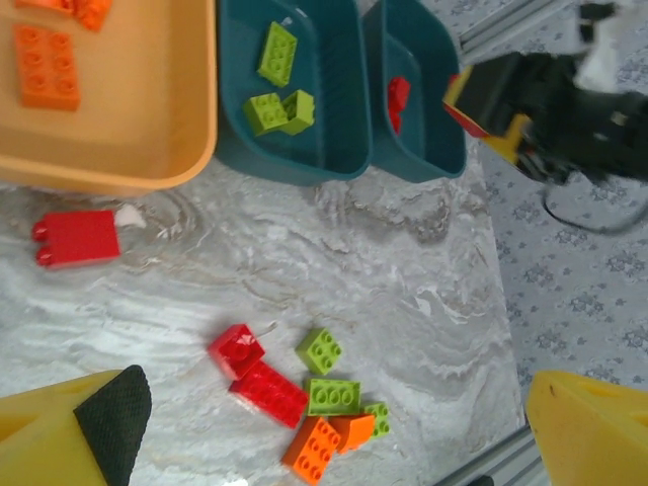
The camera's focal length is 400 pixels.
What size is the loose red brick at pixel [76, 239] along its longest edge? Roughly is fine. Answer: Around 5 cm, longest side.
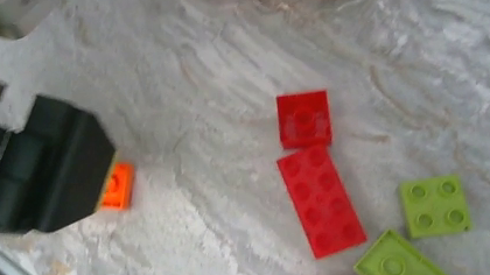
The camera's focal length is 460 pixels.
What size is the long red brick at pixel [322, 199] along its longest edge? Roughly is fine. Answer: Around 6 cm, longest side.
